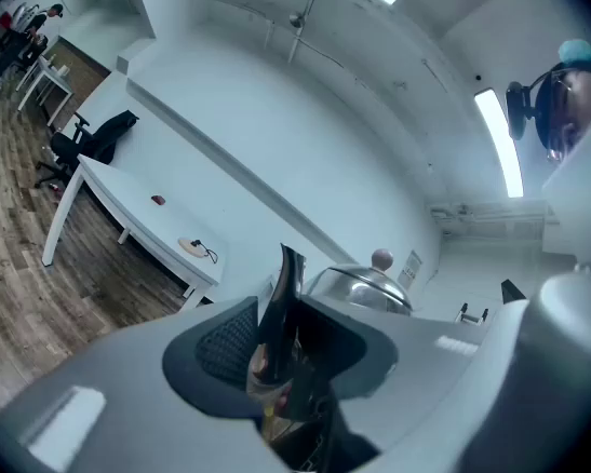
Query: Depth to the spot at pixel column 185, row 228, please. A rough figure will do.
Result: About 96cm.
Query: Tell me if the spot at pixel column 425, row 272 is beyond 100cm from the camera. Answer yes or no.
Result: Yes.
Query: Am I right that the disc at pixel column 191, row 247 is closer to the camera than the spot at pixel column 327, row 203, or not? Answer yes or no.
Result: Yes.
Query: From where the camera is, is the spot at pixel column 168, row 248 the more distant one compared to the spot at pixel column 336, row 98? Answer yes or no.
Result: No.
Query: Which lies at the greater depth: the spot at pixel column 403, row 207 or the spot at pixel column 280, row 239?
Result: The spot at pixel column 403, row 207.
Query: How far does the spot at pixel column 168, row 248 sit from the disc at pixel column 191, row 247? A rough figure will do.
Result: About 15cm.
